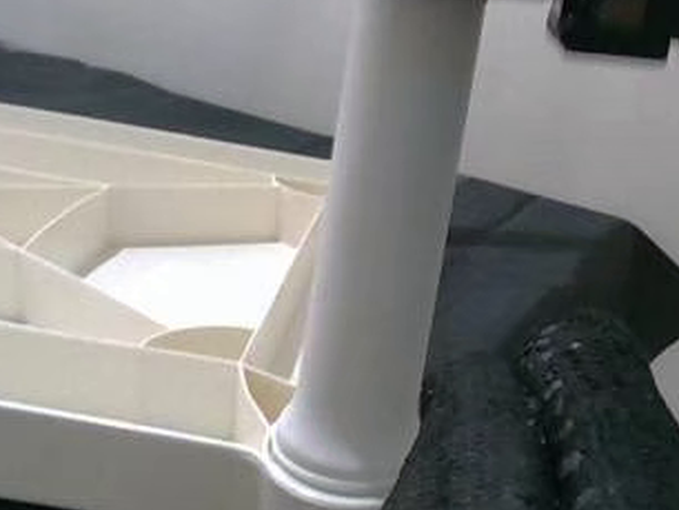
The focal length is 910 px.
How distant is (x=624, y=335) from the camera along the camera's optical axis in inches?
3.48

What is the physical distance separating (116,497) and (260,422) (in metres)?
0.049

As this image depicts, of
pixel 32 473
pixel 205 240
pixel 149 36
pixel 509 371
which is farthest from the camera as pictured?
pixel 149 36

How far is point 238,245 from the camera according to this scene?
508 millimetres

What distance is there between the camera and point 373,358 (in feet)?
0.899

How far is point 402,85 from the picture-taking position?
24.4 cm

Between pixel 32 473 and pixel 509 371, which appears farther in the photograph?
pixel 32 473

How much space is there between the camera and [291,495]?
10.83 inches

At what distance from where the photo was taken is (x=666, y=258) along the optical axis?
0.683m

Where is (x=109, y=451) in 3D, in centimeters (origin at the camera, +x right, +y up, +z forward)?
(-7.0, -6.1, 28.8)

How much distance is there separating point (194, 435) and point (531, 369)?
214 mm

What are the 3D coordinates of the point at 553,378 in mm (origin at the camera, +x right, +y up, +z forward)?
(19, -11, 80)

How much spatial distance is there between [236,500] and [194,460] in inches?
0.70

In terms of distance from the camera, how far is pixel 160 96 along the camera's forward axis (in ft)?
2.884

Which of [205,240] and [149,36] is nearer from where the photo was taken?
[205,240]

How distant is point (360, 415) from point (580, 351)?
19.6cm

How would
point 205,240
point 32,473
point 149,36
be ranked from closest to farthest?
point 32,473 < point 205,240 < point 149,36

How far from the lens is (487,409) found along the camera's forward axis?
0.076 meters

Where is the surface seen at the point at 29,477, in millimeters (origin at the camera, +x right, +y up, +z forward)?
(-94, -69, 290)

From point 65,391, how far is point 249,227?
0.219 metres

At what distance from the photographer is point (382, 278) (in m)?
0.269

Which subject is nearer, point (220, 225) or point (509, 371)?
point (509, 371)

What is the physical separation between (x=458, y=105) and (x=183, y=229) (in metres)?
0.282
